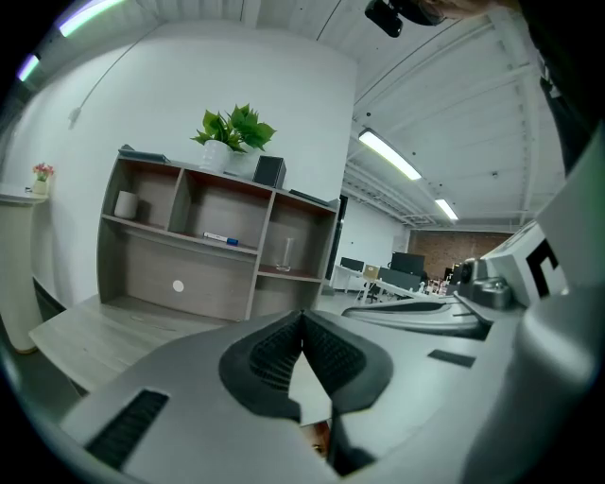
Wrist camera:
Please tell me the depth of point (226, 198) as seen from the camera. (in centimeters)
roughly 51.5cm
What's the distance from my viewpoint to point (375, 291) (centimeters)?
roughly 311.5cm
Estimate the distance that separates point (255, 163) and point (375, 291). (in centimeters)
roughly 361.9cm
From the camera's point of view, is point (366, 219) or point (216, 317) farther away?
point (366, 219)
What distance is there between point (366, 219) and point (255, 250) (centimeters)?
roughly 408.8cm
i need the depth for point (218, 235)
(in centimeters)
roughly 48.2cm
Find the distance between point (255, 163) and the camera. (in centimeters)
roughly 54.5cm
